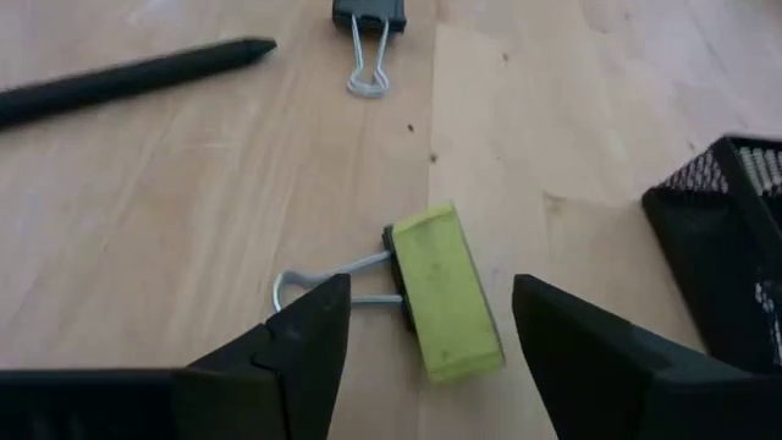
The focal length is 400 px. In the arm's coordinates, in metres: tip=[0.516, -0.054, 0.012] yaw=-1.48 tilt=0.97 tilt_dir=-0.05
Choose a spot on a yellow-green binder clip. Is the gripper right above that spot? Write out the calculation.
Yellow-green binder clip: pixel (444, 291)
Where the gripper would land: (431, 289)
Error right in the picture ~ 0.002 m
Error up in the picture ~ -0.002 m
Picture right, in the arm's axes = (cos(yaw), sin(yaw)) = (cos(-1.48), sin(-1.48)) = (0.091, -0.996)
Picture up, in the arm's axes = (-sin(yaw), cos(yaw)) = (0.996, 0.091)
Move = error right * picture right + error up * picture up = 0.002 * (0.091, -0.996) + (-0.002) * (0.996, 0.091) = (-0.002, -0.002) m
Goal = tip + move = (0.516, -0.054) + (-0.002, -0.002) = (0.514, -0.056) m
Length of the move = sqrt((-0.002)**2 + (-0.002)**2) = 0.003 m
Lined up (within 0.02 m)? 0.003 < 0.02, so yes
